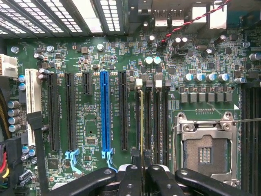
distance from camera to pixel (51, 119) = 18 centimetres
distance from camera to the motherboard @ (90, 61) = 19 centimetres
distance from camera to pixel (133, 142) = 19 centimetres
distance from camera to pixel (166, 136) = 19 centimetres
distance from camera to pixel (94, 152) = 19 centimetres
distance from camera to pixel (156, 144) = 19 centimetres
